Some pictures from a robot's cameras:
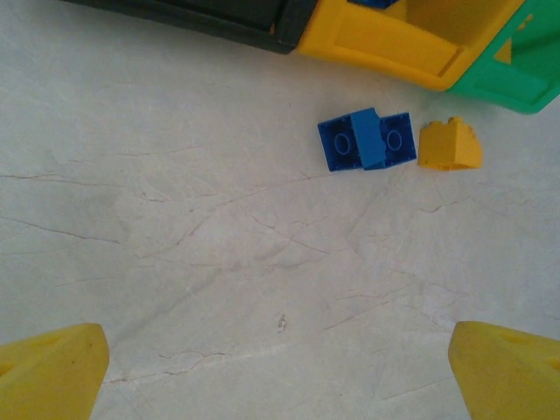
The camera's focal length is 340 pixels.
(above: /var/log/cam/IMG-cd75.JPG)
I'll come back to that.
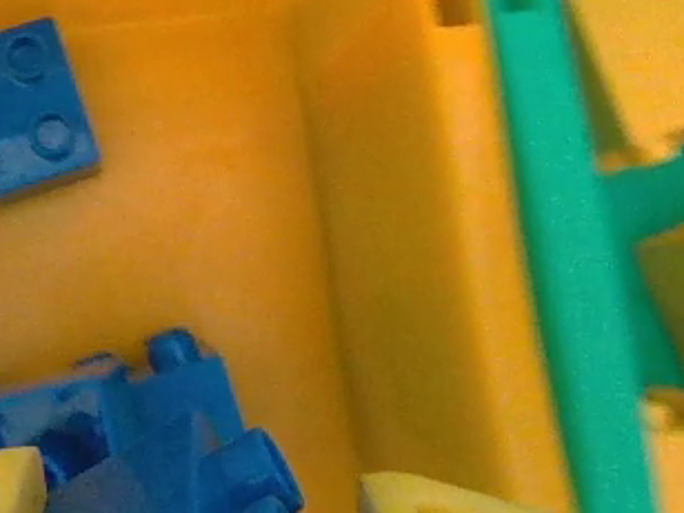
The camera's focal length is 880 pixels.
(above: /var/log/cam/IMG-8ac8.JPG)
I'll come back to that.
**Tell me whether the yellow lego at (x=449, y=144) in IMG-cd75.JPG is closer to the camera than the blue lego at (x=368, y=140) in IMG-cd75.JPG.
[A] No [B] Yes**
[A]

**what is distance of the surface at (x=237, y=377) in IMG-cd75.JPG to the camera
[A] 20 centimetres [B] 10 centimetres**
[A]

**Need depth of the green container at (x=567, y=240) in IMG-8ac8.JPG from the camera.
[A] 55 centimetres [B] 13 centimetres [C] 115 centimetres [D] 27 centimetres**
[B]

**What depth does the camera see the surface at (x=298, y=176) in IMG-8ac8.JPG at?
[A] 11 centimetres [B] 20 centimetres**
[B]

